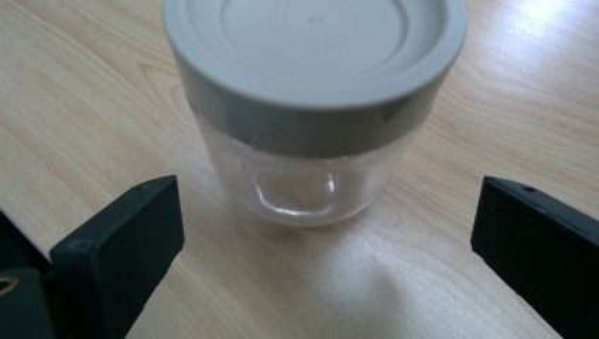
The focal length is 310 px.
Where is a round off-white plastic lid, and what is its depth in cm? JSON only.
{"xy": [318, 54], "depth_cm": 7.8}
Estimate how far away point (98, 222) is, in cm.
6.3
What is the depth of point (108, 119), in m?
0.166
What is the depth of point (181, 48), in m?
0.073
